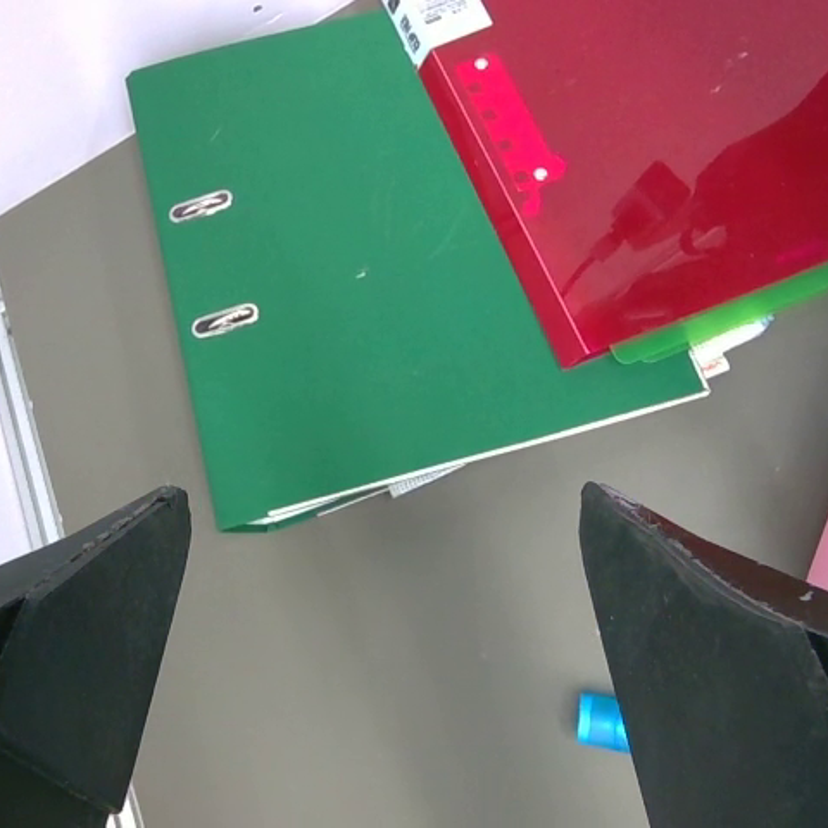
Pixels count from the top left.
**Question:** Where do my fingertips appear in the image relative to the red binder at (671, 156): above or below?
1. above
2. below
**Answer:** 2.

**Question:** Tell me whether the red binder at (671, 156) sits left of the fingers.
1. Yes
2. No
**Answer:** 2.

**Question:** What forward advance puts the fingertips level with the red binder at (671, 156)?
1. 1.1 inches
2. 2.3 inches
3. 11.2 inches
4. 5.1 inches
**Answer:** 3.

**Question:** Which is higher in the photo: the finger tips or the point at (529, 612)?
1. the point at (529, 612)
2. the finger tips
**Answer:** 2.

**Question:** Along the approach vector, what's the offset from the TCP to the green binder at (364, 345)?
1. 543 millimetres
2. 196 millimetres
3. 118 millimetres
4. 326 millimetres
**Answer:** 2.

